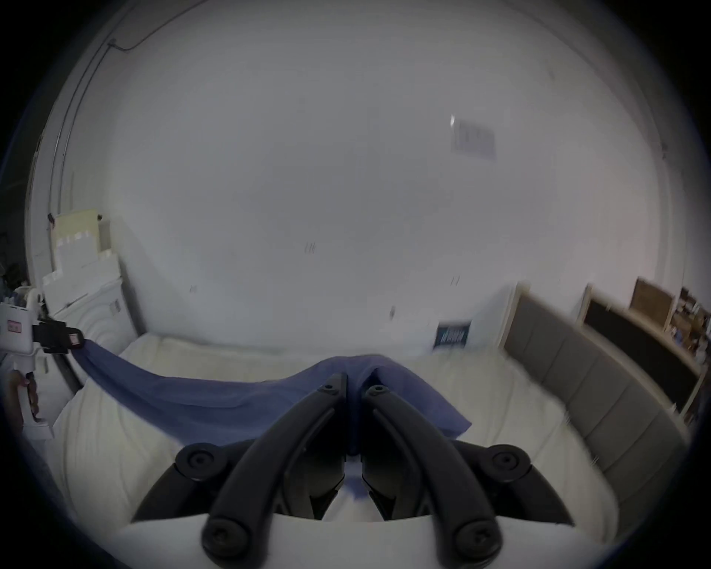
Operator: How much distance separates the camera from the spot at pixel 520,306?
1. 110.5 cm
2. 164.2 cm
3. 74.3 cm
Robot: 3
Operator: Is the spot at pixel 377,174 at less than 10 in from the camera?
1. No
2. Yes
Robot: 1
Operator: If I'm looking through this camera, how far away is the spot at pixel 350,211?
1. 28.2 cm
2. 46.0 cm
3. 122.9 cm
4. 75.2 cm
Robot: 4
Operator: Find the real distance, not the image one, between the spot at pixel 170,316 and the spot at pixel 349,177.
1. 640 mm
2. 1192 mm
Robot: 2
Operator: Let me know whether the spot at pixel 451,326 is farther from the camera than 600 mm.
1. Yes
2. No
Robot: 1
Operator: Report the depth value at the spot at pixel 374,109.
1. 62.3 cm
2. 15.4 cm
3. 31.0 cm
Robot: 1
